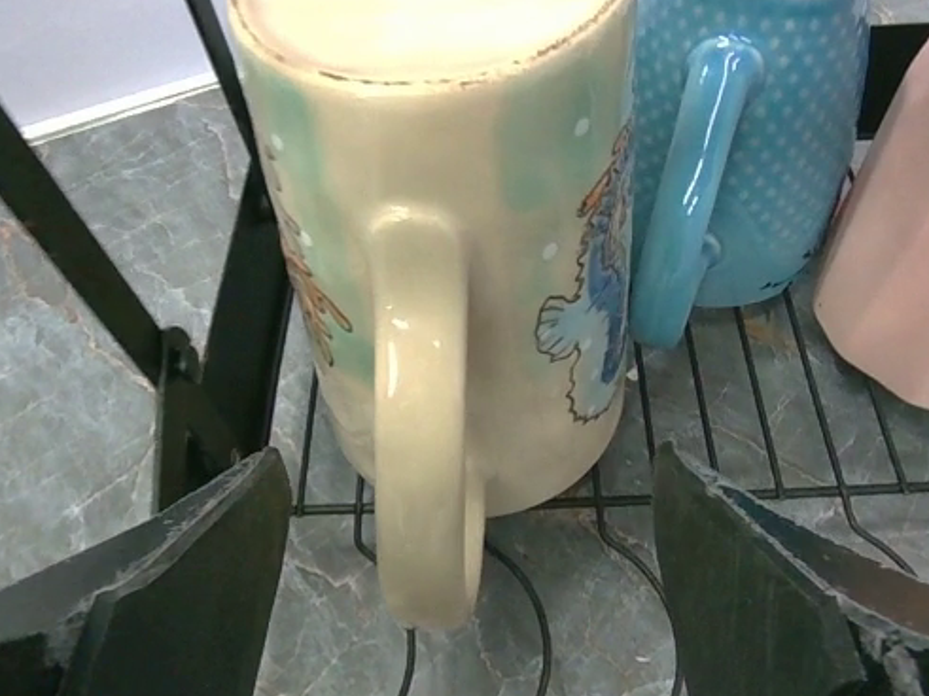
The approach-axis offset between the TCP and the cream mug at (x=472, y=203) is three centimetres.
